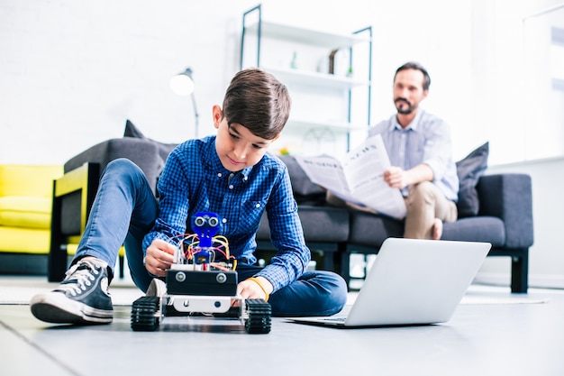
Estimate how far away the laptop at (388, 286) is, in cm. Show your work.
Endpoints: (293, 319), (490, 244)
Physical size ≈ 38.9 cm
Apparent size = √((490 − 293)² + (319 − 244)²) = 211 px
Focal length ≈ 650 px
Distance from the camera = focal length × physical size ÷ apparent size = 650 × 38.9 ÷ 211 = 119.8 cm
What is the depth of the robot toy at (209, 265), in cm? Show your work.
Endpoints: (131, 306), (271, 306)
Physical size ≈ 22.1 cm
Apparent size = 271 − 131 = 140 px
Distance from the camera = focal length × physical size ÷ apparent size = 650 × 22.1 ÷ 140 = 102.6 cm
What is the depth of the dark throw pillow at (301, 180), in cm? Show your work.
Endpoints: (280, 156), (325, 205)
Physical size ≈ 28.8 cm
Apparent size = √((325 − 280)² + (205 − 156)²) = 67 px
Distance from the camera = focal length × physical size ÷ apparent size = 650 × 28.8 ÷ 67 = 279.4 cm
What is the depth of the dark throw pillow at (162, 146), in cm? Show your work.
Endpoints: (124, 126), (171, 151)
Physical size ≈ 22.1 cm
Apparent size = √((171 − 124)² + (151 − 126)²) = 53 px
Distance from the camera = focal length × physical size ÷ apparent size = 650 × 22.1 ÷ 53 = 271.0 cm
